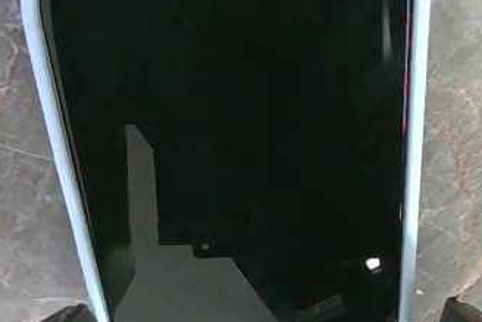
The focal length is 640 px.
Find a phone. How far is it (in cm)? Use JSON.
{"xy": [225, 27], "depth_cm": 12.2}
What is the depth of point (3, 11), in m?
0.126
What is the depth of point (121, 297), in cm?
15.1
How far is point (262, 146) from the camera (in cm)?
13.5
